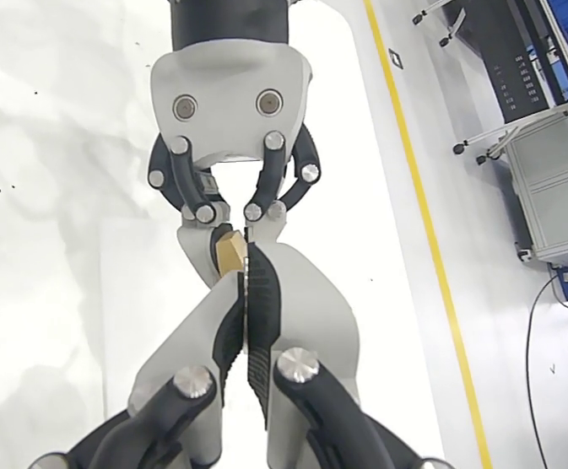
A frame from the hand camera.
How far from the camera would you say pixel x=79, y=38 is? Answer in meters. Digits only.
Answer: 0.340
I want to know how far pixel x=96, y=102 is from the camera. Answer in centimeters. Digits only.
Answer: 32.9
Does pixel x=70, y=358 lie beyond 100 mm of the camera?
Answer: yes
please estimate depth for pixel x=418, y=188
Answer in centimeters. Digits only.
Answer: 220.1
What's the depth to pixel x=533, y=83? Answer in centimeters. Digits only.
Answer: 254.8
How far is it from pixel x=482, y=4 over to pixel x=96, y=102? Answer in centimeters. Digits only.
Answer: 322.6
